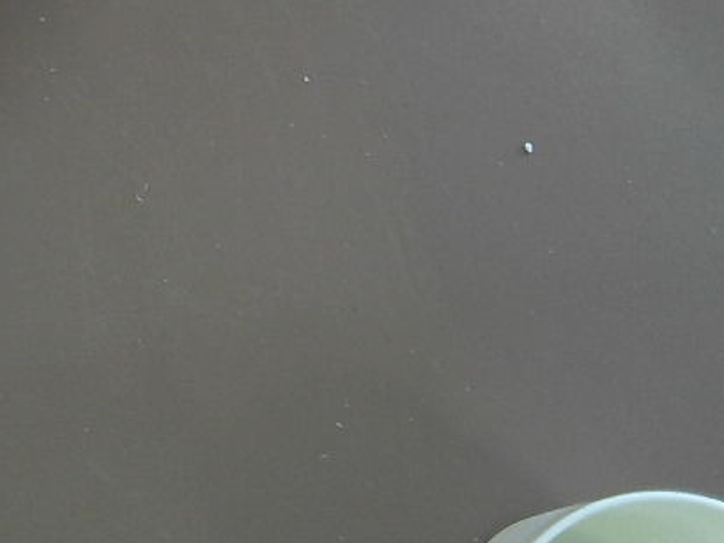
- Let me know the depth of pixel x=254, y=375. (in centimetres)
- Around 25.2 cm
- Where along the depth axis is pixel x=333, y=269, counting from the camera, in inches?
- Around 10.3 in
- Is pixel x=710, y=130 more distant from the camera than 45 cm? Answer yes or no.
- No
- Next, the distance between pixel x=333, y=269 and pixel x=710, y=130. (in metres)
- Around 0.133 m
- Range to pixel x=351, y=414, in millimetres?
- Around 251 mm
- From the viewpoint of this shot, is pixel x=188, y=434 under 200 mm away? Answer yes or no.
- No
